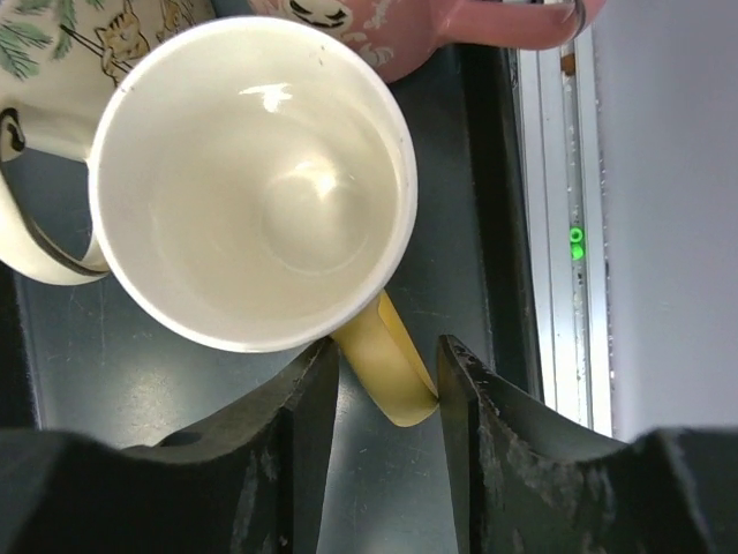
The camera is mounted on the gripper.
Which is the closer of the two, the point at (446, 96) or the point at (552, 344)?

point at (446, 96)

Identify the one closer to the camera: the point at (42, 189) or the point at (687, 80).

point at (687, 80)

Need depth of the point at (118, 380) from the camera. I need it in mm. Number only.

231

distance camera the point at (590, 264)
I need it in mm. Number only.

265

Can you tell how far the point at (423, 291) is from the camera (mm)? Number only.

222

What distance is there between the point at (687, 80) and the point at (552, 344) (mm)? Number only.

139

